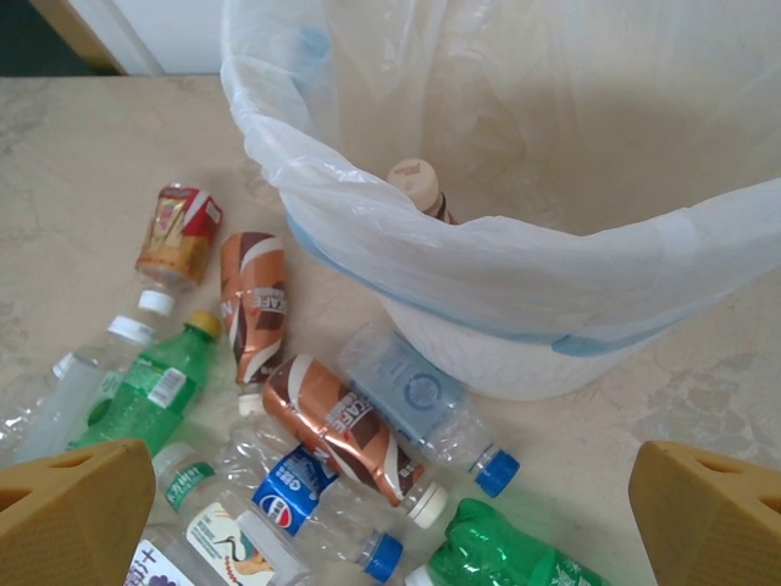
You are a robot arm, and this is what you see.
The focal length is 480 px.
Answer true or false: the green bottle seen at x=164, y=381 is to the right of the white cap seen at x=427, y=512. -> false
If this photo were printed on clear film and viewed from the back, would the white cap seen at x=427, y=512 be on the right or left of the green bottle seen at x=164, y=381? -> left
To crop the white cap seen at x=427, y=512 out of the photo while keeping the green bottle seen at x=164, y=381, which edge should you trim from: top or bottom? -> bottom
